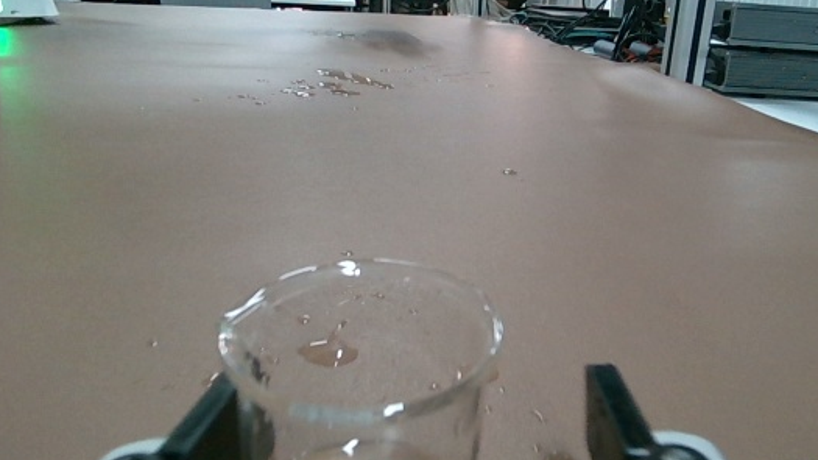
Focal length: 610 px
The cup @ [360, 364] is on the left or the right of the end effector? Left.
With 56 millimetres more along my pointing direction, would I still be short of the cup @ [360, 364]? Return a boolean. False
